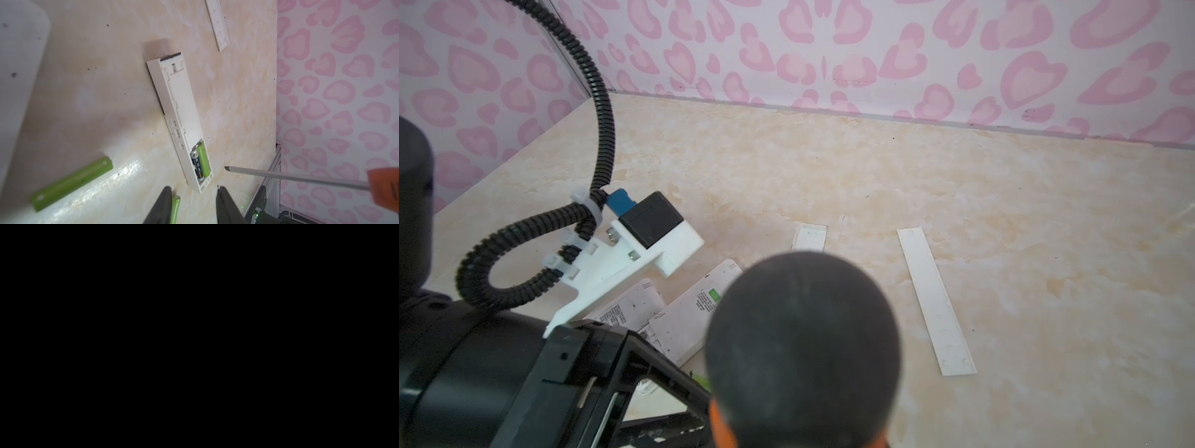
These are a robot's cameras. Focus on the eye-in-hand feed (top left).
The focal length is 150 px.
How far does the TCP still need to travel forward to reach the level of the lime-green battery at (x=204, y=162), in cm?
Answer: It's 7.0 cm.
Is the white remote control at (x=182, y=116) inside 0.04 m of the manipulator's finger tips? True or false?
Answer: False.
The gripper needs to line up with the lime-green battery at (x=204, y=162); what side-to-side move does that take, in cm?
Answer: From here, 1.4 cm to the right.
